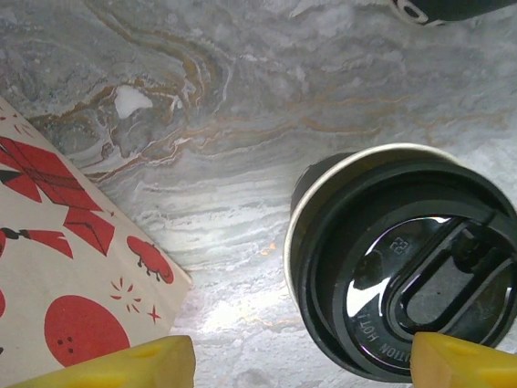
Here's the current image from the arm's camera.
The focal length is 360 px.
[request] Left or right: where is the black lid at (416, 246) relative to the jaws? Reply in plain English.
[reply] Aligning the TCP with the black lid at (416, 246) requires a shift to the right.
[request] how far do I still have to push forward to be even with the black lid at (416, 246)
A rough figure will do. Reply in plain English.
[reply] Ignoring sideways offset, the black lid at (416, 246) is ahead of the fingertips along the approach axis by 34mm.
[request] Report the black lid at (416, 246)'s offset above or below the gripper's aim line in the gripper's frame. A rough figure will do. Reply in plain English.
[reply] In the gripper frame, the vertical correction needed to align with the black lid at (416, 246) is 13mm up.
